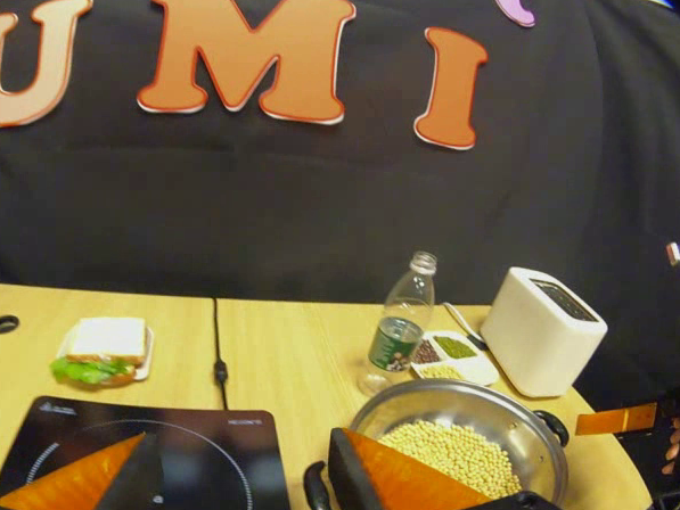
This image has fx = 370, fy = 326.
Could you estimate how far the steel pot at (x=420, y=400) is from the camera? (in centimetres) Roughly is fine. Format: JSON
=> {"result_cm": 41}
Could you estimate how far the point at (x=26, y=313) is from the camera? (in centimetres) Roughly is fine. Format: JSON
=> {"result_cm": 46}
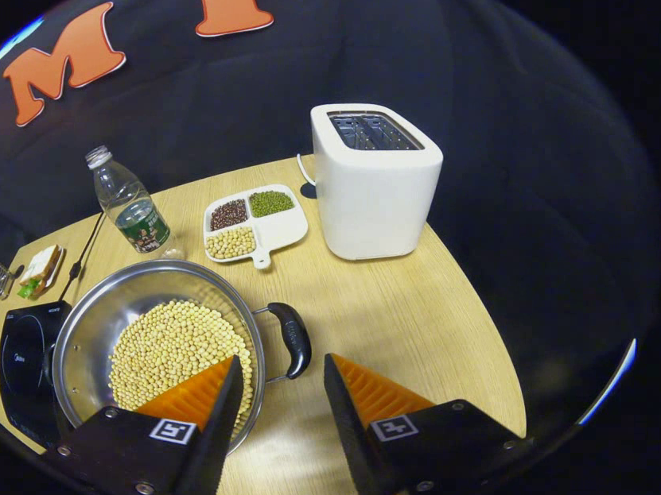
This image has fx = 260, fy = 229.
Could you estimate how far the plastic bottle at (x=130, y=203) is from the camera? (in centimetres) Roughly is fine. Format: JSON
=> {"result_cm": 21}
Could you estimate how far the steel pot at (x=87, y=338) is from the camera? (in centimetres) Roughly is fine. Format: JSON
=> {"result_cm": 18}
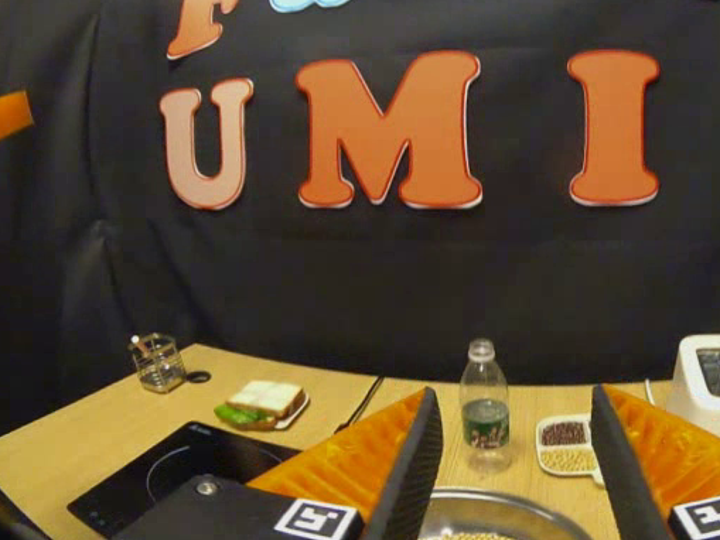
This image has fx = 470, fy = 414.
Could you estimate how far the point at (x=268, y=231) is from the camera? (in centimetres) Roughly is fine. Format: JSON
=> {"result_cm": 86}
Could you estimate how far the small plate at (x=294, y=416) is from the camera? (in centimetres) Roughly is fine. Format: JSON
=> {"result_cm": 65}
